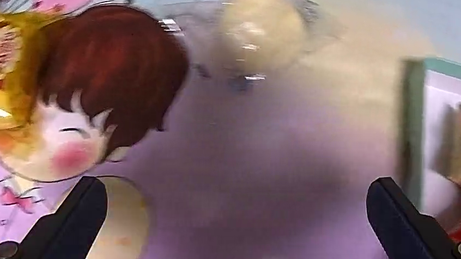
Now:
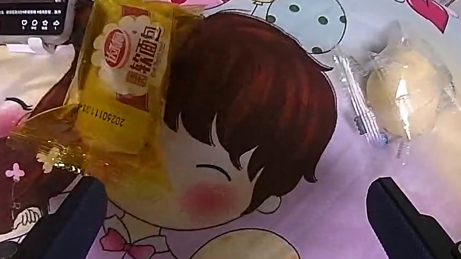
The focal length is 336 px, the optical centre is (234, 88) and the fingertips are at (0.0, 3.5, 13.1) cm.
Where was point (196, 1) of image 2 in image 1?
[72, 5]
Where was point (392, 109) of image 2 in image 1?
[246, 50]
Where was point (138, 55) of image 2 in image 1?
out of view
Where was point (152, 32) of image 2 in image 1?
[10, 36]
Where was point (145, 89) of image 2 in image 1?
[2, 76]
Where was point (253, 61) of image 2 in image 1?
[110, 40]
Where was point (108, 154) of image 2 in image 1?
out of view
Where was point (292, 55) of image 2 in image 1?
[144, 27]
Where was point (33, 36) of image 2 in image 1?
out of view
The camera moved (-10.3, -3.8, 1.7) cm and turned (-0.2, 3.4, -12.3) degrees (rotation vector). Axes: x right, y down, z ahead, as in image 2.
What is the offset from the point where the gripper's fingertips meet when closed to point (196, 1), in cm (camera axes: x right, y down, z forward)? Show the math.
Same point in image 1: (72, 5)
Lens distortion: too large to triangulate
Depth by eye ≈ 21.7 cm
Right of the camera ≈ -2.5 cm
Down from the camera ≈ -5.8 cm
Offset = (right, down, depth) - fingertips = (-2.5, -5.8, 21.7) - (0.0, 3.5, 13.1) = (-2.5, -9.3, 8.6) cm
Would the fingertips close on that exact spot? no
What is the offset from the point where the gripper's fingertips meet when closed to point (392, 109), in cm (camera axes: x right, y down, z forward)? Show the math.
Same point in image 1: (246, 50)
Lens distortion: too large to triangulate
Depth by eye ≈ 17.9 cm
Right of the camera ≈ 9.1 cm
Down from the camera ≈ 1.2 cm
Offset = (right, down, depth) - fingertips = (9.1, 1.2, 17.9) - (0.0, 3.5, 13.1) = (9.1, -2.3, 4.8) cm
Would the fingertips close on that exact spot? no
